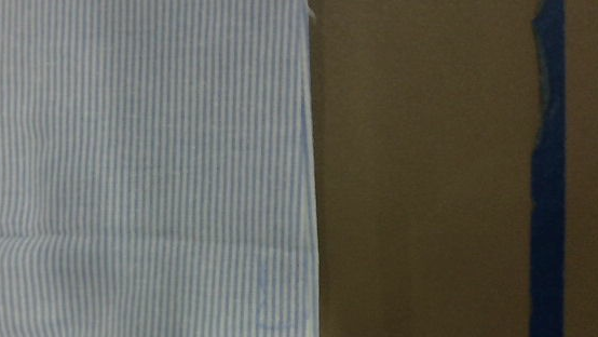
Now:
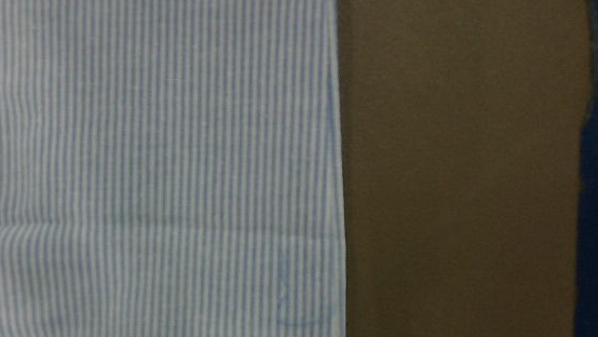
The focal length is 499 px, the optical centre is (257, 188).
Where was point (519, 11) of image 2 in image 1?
[474, 47]
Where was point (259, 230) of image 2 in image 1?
[241, 243]
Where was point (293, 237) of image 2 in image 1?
[271, 249]
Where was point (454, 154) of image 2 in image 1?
[416, 176]
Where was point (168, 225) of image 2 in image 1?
[162, 237]
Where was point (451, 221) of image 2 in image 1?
[414, 237]
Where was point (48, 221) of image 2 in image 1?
[56, 233]
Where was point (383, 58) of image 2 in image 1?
[352, 90]
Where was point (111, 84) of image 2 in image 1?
[113, 113]
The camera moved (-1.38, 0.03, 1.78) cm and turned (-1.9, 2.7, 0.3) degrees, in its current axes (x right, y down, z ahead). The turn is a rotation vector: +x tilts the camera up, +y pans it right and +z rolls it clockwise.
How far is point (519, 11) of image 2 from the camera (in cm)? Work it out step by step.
In image 1: (474, 47)
Lens distortion: small
With the camera's turn undone = (474, 47) rotated by (1.9, -2.7, -0.3) degrees = (448, 31)
Parallax in x = 448 - 519 = -71 px
Pixels from centre = 448 - 257 = 191 px
Depth = (focal length · move right - pixels from centre · move ahead) / parallax = (499 · (-1.38) - 191 · 1.78) / (-71) = (-688.62 - 339.98) / (-71) = -1028.6 / (-71) = 14.5 cm
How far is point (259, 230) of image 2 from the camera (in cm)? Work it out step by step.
In image 1: (241, 243)
Lens distortion: small
With the camera's turn undone = (241, 243) rotated by (1.9, -2.7, -0.3) degrees = (218, 227)
Parallax in x = 218 - 259 = -41 px
Pixels from centre = 218 - 257 = -39 px
Depth = (focal length · move right - pixels from centre · move ahead) / parallax = (499 · (-1.38) - (-39) · 1.78) / (-41) = (-688.62 - (-69.42)) / (-41) = -619.2 / (-41) = 15.1 cm
